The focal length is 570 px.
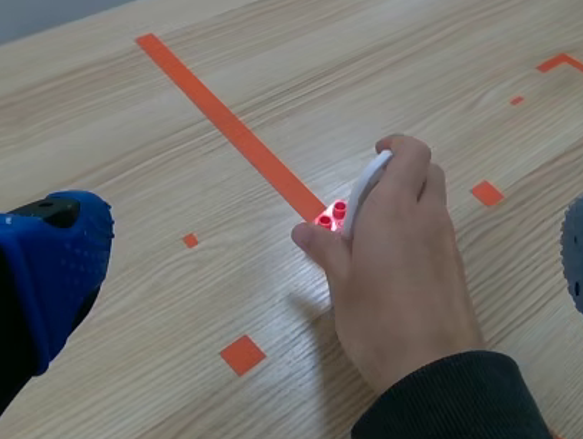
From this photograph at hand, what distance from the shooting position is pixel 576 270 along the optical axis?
108 mm

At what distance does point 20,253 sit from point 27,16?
118.9 centimetres

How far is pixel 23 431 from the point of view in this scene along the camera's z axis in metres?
0.30

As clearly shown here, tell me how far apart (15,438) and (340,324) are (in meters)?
0.18

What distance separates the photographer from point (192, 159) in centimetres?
43.1

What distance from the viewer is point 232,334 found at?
13.48 inches

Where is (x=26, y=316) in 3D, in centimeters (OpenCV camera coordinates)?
(-4.3, 1.6, 9.2)

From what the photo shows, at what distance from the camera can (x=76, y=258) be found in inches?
4.01

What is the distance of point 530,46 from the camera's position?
541mm

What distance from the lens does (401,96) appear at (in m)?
0.49

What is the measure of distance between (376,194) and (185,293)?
141 millimetres

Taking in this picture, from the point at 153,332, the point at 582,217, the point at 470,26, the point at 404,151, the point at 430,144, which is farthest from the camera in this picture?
the point at 470,26

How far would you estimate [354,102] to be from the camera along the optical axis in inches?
18.83

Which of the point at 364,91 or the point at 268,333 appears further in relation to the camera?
the point at 364,91

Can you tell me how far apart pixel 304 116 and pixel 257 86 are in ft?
0.18

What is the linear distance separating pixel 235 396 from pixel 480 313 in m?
0.16

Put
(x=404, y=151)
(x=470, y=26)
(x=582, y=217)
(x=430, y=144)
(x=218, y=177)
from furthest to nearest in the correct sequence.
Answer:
1. (x=470, y=26)
2. (x=430, y=144)
3. (x=218, y=177)
4. (x=404, y=151)
5. (x=582, y=217)

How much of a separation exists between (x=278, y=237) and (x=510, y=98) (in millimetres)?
255

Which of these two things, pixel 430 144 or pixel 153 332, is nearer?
pixel 153 332

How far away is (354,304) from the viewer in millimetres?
271

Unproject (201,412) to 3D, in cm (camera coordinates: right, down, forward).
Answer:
(-4.9, 10.5, 31.3)

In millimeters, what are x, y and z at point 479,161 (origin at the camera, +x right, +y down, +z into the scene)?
(147, -46, 439)

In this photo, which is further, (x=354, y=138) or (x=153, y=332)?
(x=354, y=138)
